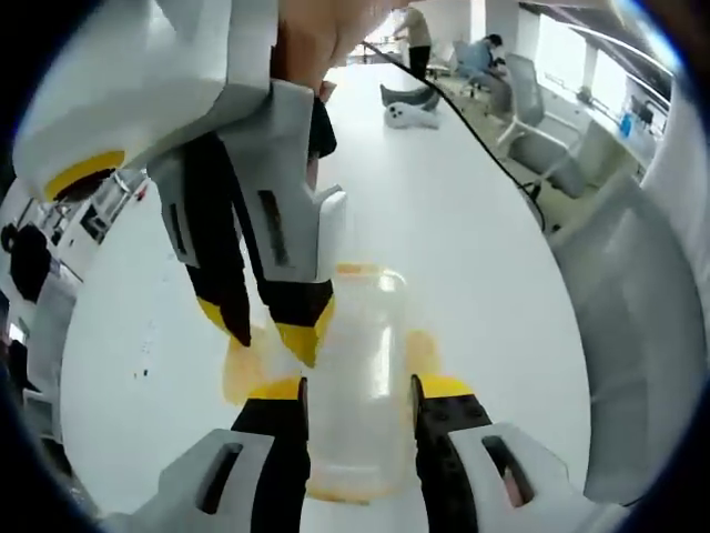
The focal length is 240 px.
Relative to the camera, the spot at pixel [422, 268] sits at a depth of 26.8 cm.
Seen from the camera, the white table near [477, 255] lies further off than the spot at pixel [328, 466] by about 11.3 cm.
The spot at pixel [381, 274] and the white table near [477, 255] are 12.5 cm apart.
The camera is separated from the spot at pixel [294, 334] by 9.9 cm.
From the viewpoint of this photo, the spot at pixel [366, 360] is 21.6 cm away.
